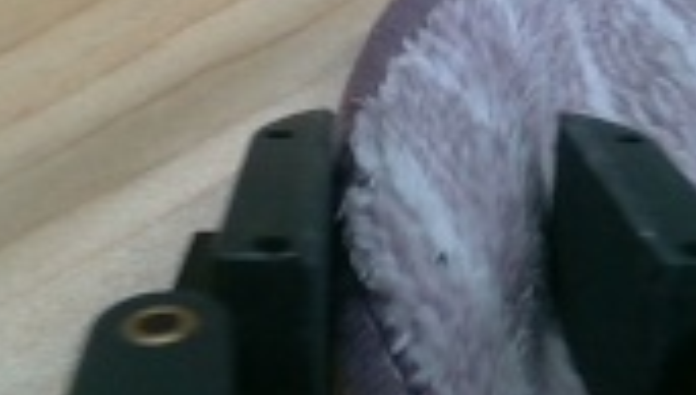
Work out how far the spot at (502, 75) is from the camera's viewpoint. 10.2 cm
Which of the spot at (685, 376) and the spot at (95, 128) is at the front, depth-wise? the spot at (685, 376)
Which one is less deep in the scene, the spot at (584, 87) or the spot at (311, 331)? the spot at (311, 331)
Could you tell me how far apart the spot at (685, 376) and the spot at (95, 128) really are? 8.0 cm
Estimate how far from the lens the spot at (409, 201) is. 9.2 cm
Estimate how far from the lens the spot at (563, 38) is. 10.9 cm
